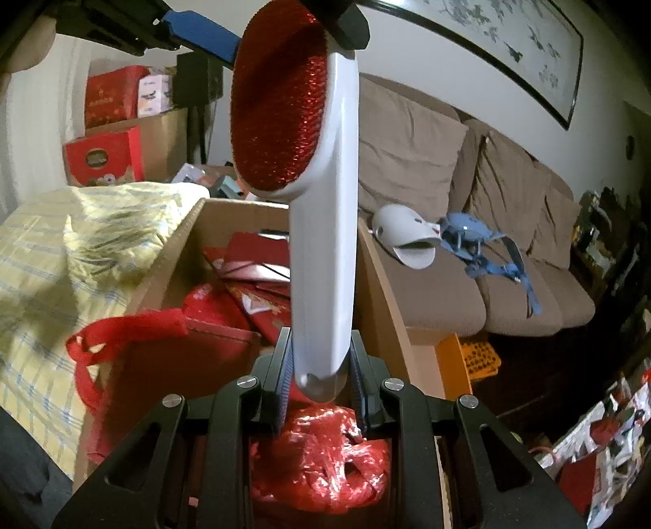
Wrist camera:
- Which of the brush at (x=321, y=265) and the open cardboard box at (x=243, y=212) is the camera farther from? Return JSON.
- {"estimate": "open cardboard box"}
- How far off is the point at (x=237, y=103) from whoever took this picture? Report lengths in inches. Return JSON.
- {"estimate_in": 3.3}
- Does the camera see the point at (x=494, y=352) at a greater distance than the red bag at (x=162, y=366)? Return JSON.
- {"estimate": true}
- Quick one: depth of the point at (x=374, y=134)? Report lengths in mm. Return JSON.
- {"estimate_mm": 780}
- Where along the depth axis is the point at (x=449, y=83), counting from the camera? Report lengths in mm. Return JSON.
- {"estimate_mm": 859}
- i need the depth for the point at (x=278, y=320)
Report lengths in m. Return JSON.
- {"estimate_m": 0.236}
